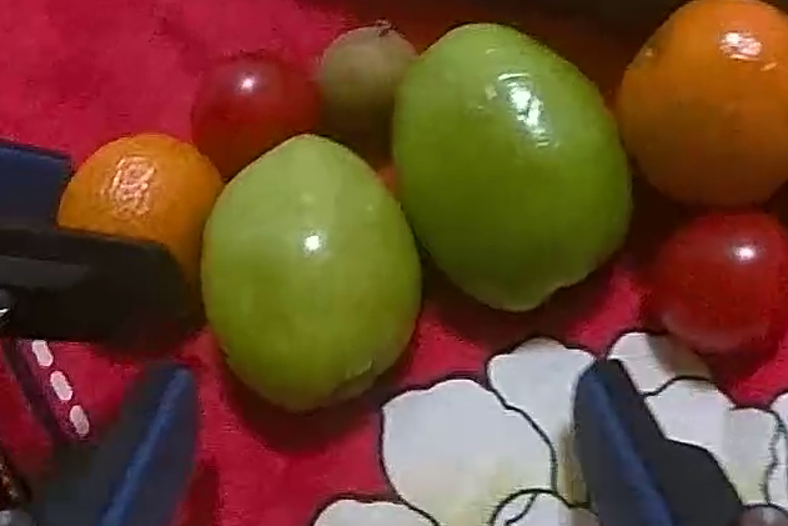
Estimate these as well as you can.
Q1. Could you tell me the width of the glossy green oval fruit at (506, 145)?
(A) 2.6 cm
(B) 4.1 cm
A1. B

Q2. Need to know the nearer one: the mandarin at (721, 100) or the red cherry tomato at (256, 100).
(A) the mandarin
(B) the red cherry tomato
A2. A

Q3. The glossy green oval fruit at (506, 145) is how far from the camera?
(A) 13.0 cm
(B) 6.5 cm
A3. A

